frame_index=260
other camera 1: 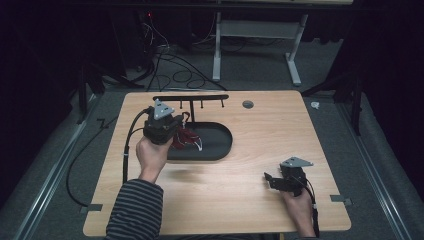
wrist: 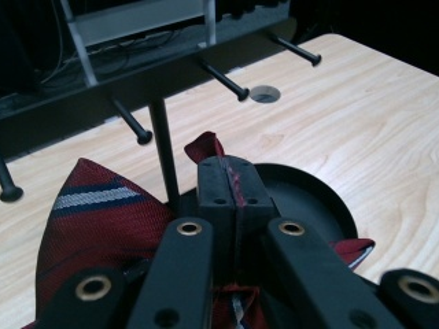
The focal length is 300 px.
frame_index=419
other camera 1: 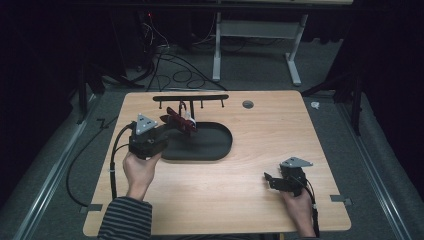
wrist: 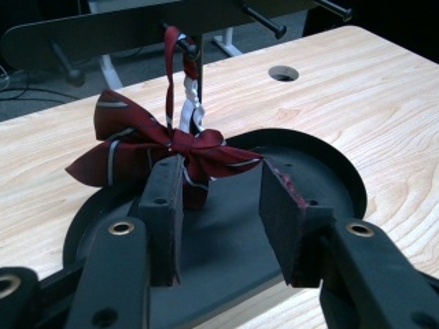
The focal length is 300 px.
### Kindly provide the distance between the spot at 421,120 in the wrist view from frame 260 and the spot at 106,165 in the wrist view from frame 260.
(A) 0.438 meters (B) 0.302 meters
A

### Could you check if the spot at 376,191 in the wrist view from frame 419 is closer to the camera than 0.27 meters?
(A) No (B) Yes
A

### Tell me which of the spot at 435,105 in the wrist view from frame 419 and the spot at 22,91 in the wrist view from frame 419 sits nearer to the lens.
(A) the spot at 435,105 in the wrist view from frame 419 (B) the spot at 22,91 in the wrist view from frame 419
A

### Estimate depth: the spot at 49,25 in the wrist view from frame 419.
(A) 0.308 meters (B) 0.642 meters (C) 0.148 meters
C

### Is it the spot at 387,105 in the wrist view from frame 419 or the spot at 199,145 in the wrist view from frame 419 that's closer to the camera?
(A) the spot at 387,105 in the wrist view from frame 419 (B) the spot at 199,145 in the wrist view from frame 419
B

